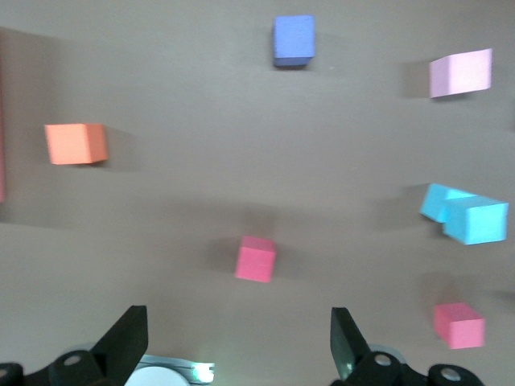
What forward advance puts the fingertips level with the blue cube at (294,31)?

Estimated 0.327 m.

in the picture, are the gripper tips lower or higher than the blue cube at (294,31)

In the picture, the gripper tips appear lower than the blue cube at (294,31).

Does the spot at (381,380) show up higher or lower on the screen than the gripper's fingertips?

In the picture, the spot at (381,380) appears lower than the gripper's fingertips.

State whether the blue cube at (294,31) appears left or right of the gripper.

Pretty sure it's right.

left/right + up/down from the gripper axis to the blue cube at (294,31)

Go 0.061 m to the right and 0.282 m up.

